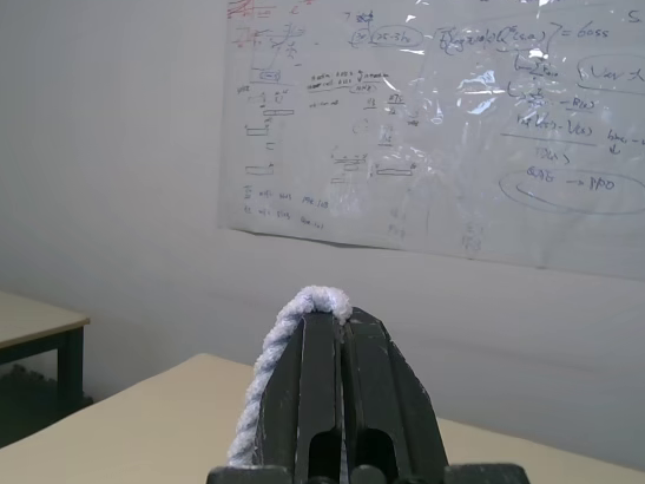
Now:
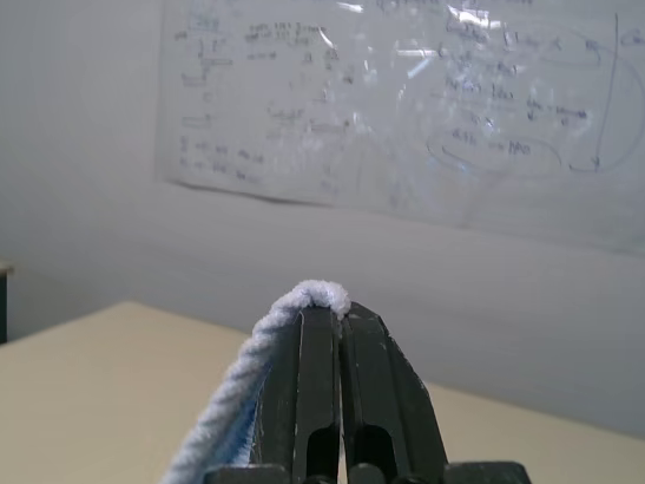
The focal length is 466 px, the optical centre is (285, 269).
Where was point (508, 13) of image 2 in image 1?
[582, 47]
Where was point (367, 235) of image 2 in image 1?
[439, 278]
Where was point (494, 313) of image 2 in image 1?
[583, 357]
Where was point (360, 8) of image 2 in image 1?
[423, 53]
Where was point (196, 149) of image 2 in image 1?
[260, 197]
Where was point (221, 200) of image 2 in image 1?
[286, 246]
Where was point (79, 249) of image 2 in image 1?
[145, 297]
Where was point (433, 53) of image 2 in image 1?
[502, 93]
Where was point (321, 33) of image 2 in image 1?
[384, 79]
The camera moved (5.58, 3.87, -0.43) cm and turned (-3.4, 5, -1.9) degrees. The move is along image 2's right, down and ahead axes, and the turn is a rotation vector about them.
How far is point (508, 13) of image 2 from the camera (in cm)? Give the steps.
Same point in image 1: (582, 47)
Lens distortion: small
With the camera's turn undone = (582, 47) rotated by (3.4, -5, 1.9) degrees = (543, 34)
Disparity in x = 543 - 508 = 35 px
Pixels from centre = 543 - 285 = 258 px
Depth = (focal length * move right - pixels from centre * move ahead) / disparity = (466 * 5.58 - 258 * (-0.43)) / 35 = (2600.28 - (-110.94)) / 35 = 2711.22 / 35 = 77.5 cm
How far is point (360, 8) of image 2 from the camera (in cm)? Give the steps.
Same point in image 1: (423, 53)
Lens distortion: small
With the camera's turn undone = (423, 53) rotated by (3.4, -5, 1.9) degrees = (391, 28)
Disparity in x = 391 - 360 = 31 px
Pixels from centre = 391 - 285 = 106 px
Depth = (focal length * move right - pixels from centre * move ahead) / disparity = (466 * 5.58 - 106 * (-0.43)) / 31 = (2600.28 - (-45.58)) / 31 = 2645.86 / 31 = 85.4 cm
